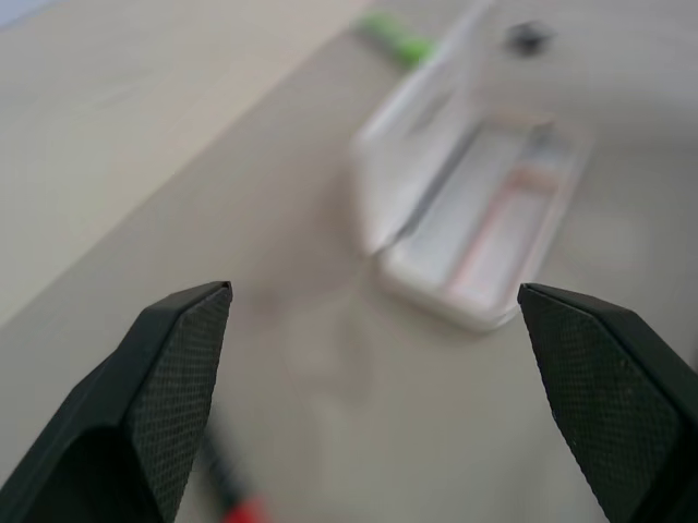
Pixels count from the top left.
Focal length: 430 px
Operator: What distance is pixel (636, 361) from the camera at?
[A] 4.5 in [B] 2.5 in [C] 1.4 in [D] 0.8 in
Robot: B
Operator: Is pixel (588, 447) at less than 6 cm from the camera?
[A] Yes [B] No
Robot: B
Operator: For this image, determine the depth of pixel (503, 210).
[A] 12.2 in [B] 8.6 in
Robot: A
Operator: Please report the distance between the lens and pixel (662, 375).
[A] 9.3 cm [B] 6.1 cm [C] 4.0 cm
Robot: B
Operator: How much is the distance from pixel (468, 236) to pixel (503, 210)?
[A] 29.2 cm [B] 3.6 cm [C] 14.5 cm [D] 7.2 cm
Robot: B
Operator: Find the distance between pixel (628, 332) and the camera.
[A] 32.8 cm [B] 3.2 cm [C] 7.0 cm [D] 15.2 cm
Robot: C
